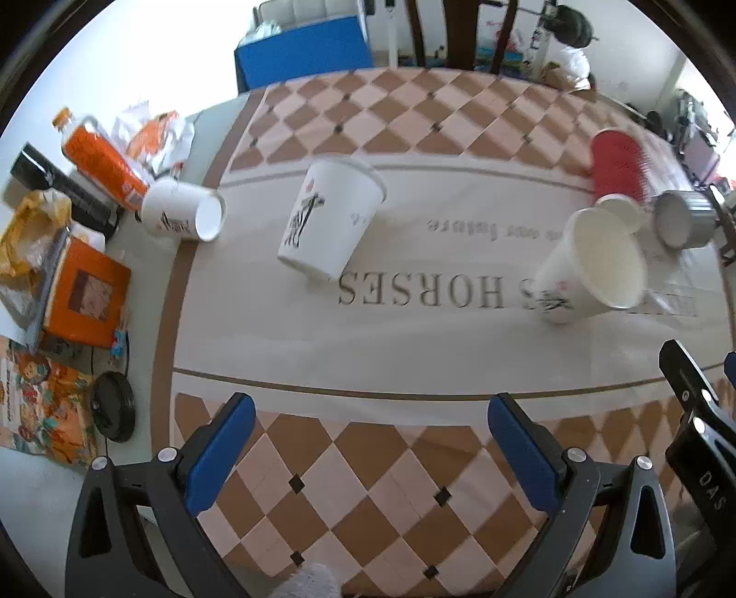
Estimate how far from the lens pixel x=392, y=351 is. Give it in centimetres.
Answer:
23.2 cm.
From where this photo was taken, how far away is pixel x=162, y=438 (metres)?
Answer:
Close to 0.231 m.
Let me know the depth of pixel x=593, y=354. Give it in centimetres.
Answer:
Approximately 20.8 cm.
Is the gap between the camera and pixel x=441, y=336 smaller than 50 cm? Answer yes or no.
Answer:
yes
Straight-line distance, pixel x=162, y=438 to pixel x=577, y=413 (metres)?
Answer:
I'd say 0.426 m.
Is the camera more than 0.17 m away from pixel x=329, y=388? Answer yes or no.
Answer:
yes
